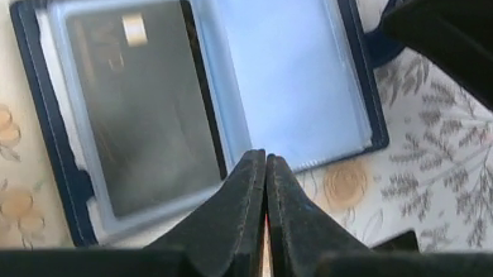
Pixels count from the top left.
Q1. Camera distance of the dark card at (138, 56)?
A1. approximately 21.3 centimeters

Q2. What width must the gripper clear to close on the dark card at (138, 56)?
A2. approximately 5.2 centimeters

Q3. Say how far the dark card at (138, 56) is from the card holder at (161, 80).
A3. approximately 1.4 centimeters

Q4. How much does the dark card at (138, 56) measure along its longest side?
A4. approximately 8.5 centimeters

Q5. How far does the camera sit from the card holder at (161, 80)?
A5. approximately 21.7 centimeters

